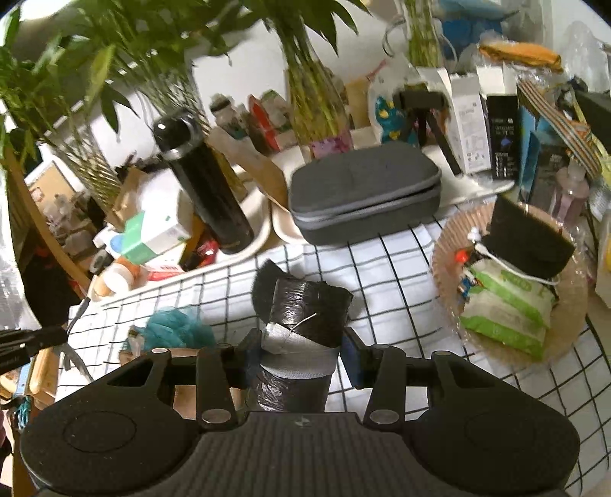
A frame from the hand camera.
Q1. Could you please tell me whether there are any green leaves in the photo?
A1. Yes, there are.

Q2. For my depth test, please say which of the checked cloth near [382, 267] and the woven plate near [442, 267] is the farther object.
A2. The checked cloth

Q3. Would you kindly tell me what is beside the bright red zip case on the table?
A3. The zip case on the table is actually dark grey, not bright red.

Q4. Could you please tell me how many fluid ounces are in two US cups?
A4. 16 US fluid ounces.

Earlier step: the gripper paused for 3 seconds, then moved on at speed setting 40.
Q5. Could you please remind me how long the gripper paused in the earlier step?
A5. The gripper paused for 3 seconds.

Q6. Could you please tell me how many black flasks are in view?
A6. Just one.

